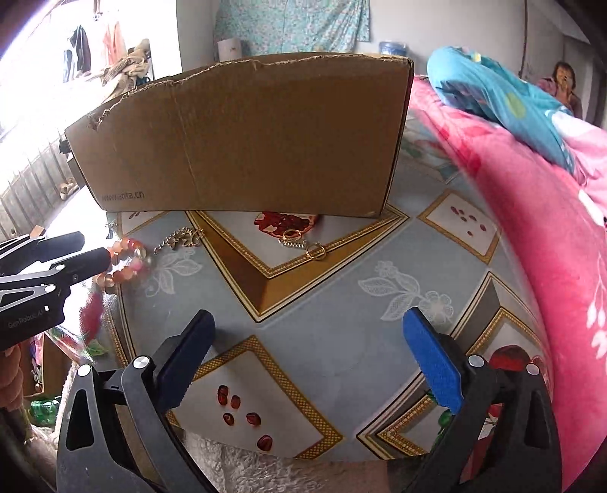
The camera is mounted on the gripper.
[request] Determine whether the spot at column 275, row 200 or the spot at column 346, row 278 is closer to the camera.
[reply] the spot at column 346, row 278
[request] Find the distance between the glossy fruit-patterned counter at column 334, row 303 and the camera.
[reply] 12.2cm
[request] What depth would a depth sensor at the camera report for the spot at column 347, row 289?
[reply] 12.8cm
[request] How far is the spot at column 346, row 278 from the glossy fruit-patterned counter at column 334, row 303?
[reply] 1.8cm
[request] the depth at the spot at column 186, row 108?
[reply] 10.8cm
